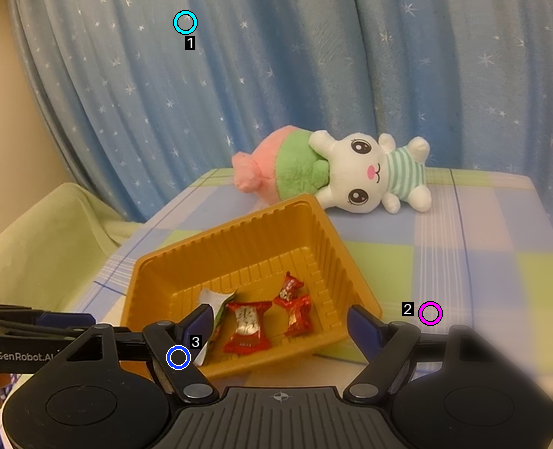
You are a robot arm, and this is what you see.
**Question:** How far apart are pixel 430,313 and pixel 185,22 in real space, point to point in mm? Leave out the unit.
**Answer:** 792

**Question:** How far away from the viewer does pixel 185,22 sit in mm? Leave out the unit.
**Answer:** 562

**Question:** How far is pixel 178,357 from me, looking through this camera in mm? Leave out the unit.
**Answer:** 69

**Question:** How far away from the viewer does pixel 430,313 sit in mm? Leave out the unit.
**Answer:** 259

